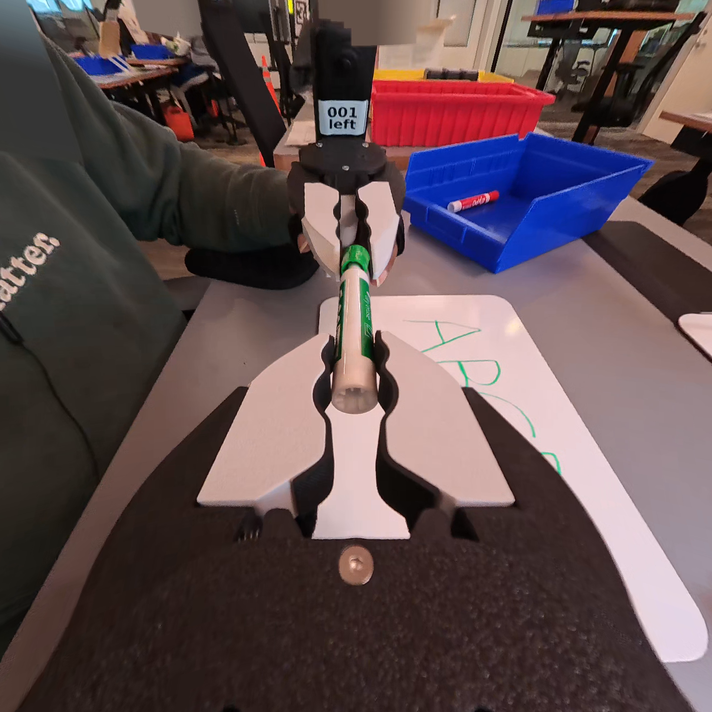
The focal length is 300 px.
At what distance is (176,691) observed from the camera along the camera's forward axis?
3.8 centimetres

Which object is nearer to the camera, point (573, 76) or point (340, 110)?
point (340, 110)

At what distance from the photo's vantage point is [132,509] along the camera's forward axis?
6.2 centimetres

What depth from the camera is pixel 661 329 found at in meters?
0.339

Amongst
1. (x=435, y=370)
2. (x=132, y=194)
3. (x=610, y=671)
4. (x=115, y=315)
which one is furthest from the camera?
(x=132, y=194)

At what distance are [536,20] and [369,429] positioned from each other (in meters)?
4.072

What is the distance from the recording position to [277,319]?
342 mm

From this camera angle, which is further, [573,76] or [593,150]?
[573,76]

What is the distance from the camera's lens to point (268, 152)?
0.888 meters

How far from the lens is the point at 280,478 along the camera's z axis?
67 mm

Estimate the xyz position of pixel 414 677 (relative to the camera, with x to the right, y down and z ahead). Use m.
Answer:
(0.008, 0.042, 0.039)

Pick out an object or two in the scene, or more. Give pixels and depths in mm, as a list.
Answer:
- blue bin (559, 216): 386 mm

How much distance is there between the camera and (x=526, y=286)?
15.46 inches

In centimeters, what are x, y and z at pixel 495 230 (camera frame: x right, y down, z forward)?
(23.3, -21.0, 49.9)

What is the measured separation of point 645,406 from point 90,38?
5.918m

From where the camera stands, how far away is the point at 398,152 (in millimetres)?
712

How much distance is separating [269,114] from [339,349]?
118.4 cm

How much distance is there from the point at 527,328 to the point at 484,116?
2.167ft
